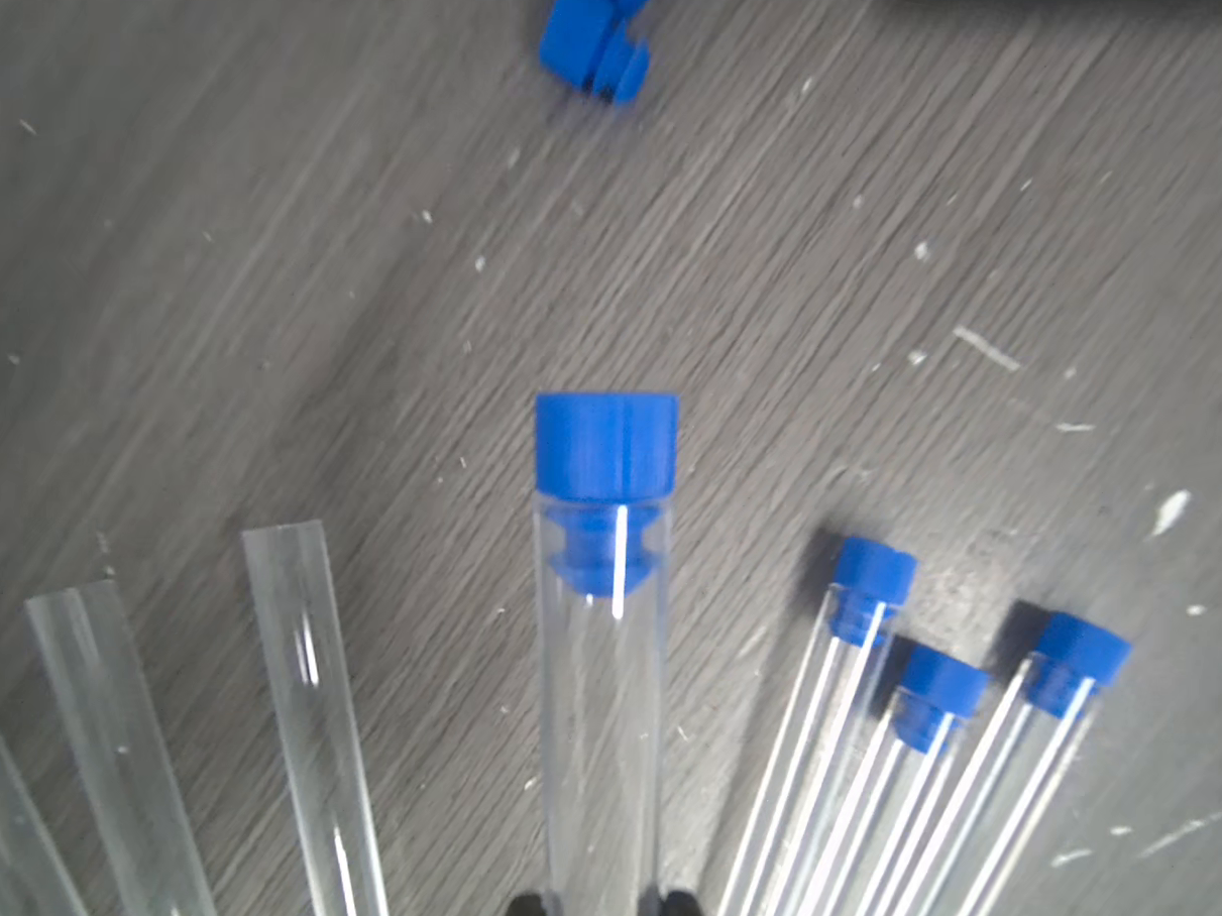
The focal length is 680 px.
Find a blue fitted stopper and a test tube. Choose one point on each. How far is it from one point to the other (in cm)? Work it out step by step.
Blue fitted stopper: at (1080, 652), depth ~ 14.4 cm
Test tube: at (824, 735), depth ~ 15.7 cm
Offset in the image plane ~ 5.3 cm
Depth offset = 15.7 - 14.4 = 1.3 cm
Total distance = sqrt(offset in the image plane**2 + depth offset**2) = sqrt(5.3**2 + 1.3**2) = 5.5 cm
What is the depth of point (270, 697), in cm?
15.1
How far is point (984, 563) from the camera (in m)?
0.15
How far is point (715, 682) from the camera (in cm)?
15.5
